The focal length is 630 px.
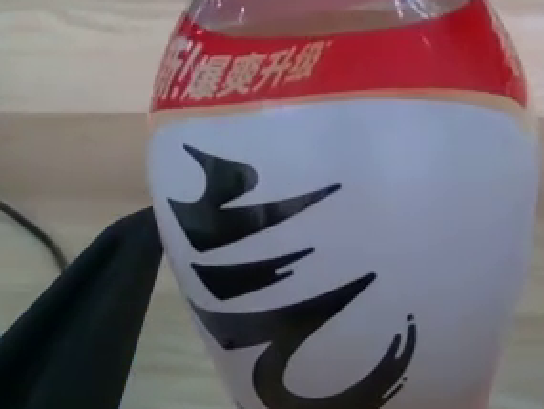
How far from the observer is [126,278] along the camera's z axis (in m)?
0.104

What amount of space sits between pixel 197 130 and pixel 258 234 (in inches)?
0.61

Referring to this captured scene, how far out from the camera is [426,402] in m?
0.098

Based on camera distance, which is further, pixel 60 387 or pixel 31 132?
pixel 31 132

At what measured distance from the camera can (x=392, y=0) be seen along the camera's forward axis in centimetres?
8.0

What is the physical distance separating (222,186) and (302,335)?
24 millimetres

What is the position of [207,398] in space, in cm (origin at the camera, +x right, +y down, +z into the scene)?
(-2.6, 7.9, 25.7)

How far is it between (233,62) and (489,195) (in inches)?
1.51

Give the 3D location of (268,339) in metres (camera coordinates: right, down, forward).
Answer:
(0.000, 0.020, 0.092)

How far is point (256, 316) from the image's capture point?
0.090m

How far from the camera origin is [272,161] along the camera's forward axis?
0.260 ft

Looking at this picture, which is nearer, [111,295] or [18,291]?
[111,295]

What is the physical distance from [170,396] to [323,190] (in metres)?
0.205

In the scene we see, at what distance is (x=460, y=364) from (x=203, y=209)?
0.157ft

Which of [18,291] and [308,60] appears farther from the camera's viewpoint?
[18,291]

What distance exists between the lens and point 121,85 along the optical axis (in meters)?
0.495

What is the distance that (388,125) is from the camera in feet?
0.252

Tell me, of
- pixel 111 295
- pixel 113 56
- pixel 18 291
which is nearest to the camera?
pixel 111 295

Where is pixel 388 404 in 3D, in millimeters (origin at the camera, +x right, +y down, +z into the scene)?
(19, 32, 96)

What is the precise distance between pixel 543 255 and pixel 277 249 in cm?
26.4

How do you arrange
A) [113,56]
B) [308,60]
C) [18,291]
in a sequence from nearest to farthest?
[308,60] → [18,291] → [113,56]

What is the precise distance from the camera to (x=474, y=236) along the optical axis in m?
0.084

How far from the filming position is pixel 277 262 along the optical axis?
0.273ft
